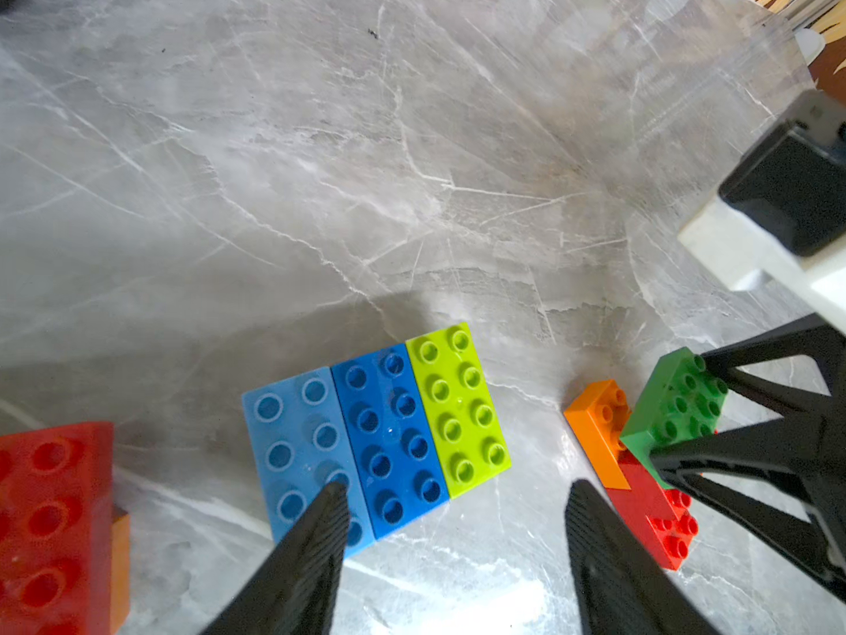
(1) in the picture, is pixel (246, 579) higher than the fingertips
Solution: No.
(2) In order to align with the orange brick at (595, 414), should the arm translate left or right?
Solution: Right.
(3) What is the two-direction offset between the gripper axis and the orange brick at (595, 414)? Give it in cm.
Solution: Right by 7.8 cm / down by 7.1 cm.
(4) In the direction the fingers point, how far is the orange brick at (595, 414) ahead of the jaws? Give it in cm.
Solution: Approximately 10.1 cm.
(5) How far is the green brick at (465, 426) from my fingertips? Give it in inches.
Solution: Approximately 2.9 in.
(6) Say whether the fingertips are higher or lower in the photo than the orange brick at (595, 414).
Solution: Lower.
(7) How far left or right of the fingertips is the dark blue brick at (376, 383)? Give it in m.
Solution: Left by 0.033 m.
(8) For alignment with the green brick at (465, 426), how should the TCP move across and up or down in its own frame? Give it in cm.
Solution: Right by 0.4 cm / down by 4.0 cm.
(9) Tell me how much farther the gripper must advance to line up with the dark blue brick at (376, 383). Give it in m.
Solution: Approximately 0.062 m.
